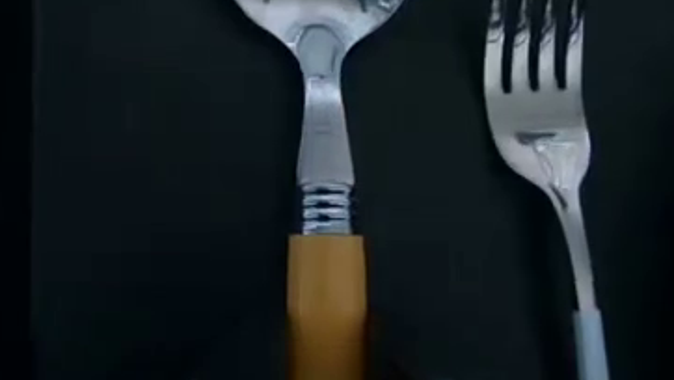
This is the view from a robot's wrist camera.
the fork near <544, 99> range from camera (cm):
12.4
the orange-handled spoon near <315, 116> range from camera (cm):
11.0
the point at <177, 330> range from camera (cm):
10.1
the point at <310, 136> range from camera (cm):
10.8
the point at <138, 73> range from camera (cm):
10.5
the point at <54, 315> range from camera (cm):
9.5
